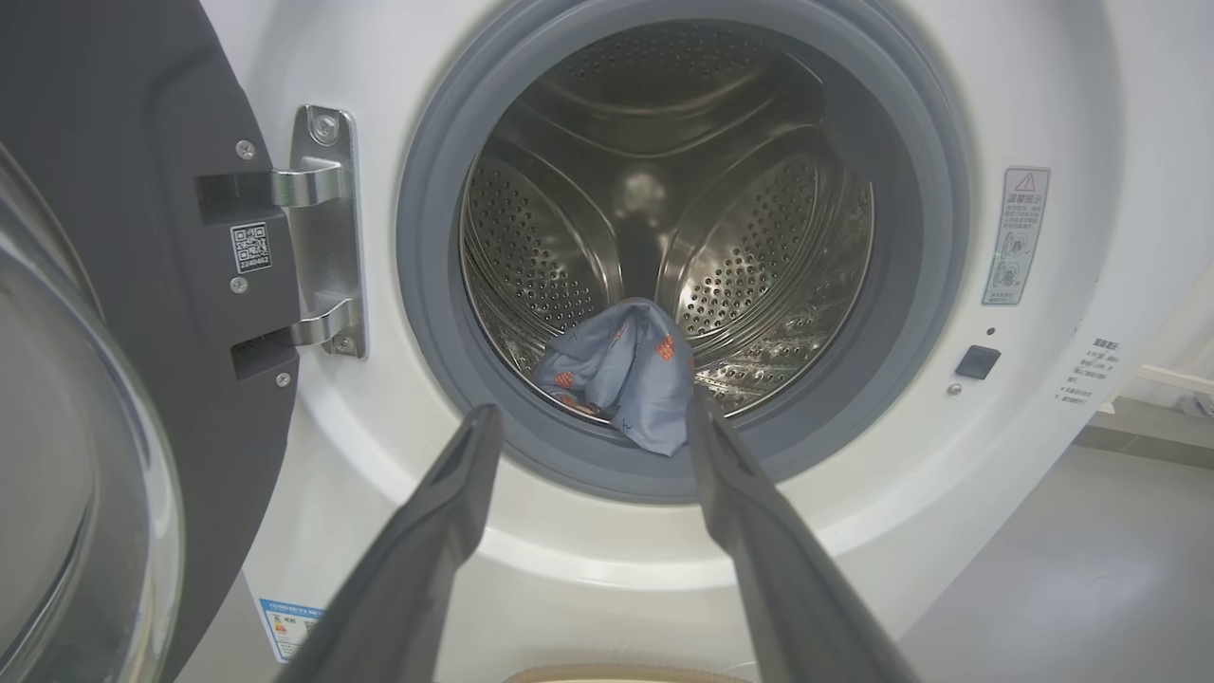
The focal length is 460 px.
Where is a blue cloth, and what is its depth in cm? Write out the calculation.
Location: (613, 368)
Edge pixels: (603, 417), (662, 311)
Size in pixels = sqrt((662 - 603)^2 + (417 - 311)^2) = 121 px
Real size ≈ 10.5 cm
Distance from the camera = focal length * real size / size in pixels = 460 * 10.5 / 121 = 39.9 cm
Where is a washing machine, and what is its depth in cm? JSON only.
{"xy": [360, 186], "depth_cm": 23.2}
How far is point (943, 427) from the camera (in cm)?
31.0
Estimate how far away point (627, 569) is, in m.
0.365
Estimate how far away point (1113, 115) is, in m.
0.205
